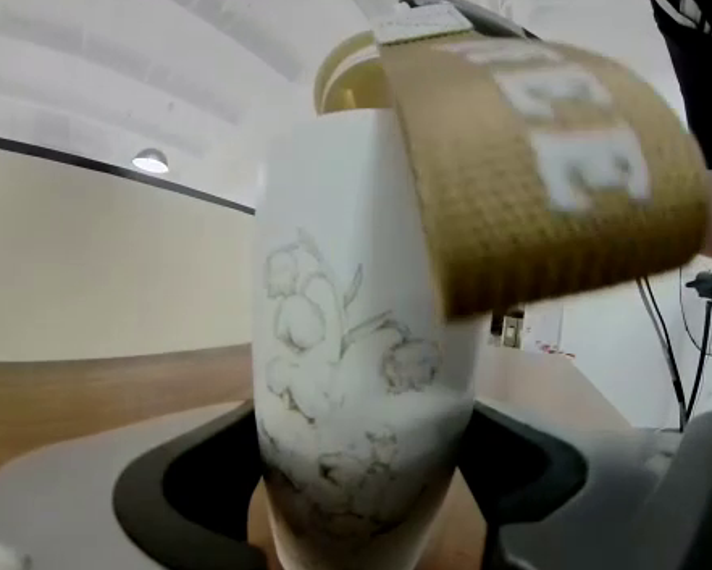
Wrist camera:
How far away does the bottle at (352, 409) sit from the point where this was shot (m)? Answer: 0.065
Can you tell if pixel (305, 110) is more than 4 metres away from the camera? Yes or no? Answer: no
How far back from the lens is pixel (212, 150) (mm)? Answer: 3727
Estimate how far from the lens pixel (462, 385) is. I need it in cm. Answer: 7.1
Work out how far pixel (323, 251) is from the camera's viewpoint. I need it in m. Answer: 0.065
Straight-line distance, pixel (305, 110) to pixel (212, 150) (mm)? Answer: 2159
